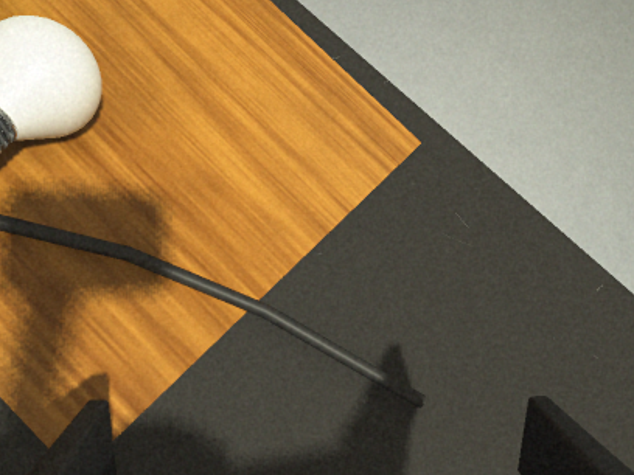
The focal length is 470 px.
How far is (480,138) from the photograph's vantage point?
1.482 metres

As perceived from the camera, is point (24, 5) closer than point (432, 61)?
Yes

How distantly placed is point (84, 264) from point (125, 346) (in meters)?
0.031

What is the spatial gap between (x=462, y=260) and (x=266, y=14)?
0.160 meters

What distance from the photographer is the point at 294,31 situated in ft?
0.833

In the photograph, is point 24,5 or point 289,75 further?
point 289,75

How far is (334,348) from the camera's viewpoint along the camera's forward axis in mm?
169

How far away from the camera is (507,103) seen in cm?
163.9

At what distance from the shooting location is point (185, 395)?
0.479ft

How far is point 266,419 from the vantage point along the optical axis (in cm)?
15.3

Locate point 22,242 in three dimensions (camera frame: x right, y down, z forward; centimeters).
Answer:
(-9.5, 0.2, 14.7)

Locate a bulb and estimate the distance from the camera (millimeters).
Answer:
(19, 92), 138 millimeters

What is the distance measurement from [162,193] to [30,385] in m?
0.079

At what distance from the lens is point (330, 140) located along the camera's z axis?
22.6cm

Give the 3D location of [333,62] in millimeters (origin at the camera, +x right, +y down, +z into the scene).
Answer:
(8, -91, 255)

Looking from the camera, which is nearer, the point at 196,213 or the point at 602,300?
the point at 196,213

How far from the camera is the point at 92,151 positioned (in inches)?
6.79

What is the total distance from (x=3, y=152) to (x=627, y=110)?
2282 mm
